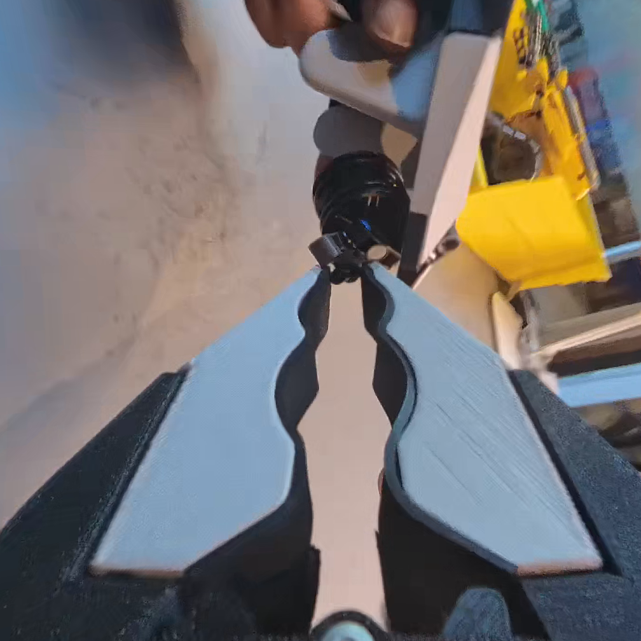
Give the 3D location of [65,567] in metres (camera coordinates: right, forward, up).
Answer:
(-0.031, 0.065, -0.030)

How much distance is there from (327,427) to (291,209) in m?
0.102

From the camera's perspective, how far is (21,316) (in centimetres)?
13.2

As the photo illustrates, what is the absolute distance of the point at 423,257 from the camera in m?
0.148

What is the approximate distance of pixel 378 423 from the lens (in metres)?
0.263

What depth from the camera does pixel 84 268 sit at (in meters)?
0.149

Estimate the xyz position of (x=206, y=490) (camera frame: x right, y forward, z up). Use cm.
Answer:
(-1.6, 7.4, -2.4)

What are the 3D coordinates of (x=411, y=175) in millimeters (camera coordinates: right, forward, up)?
(32, 178, 51)

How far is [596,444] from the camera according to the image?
78 millimetres

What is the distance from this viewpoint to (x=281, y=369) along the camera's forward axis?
0.314 ft

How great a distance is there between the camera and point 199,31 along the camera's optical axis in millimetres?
217

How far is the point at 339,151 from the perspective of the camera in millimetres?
188

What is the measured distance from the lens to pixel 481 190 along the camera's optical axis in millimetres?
378
